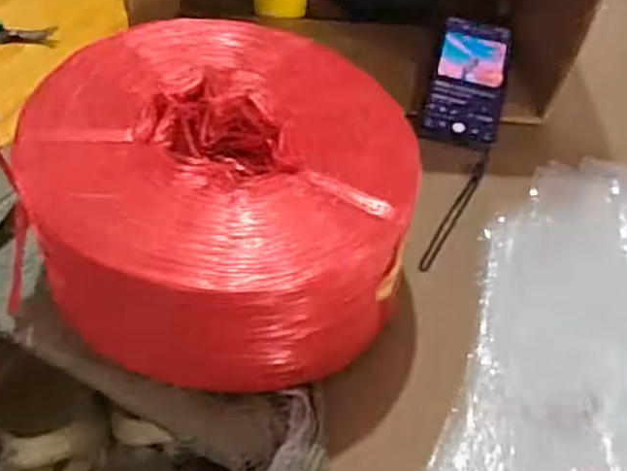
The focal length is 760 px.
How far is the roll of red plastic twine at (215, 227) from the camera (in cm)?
56.4
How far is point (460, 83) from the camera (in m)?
0.756
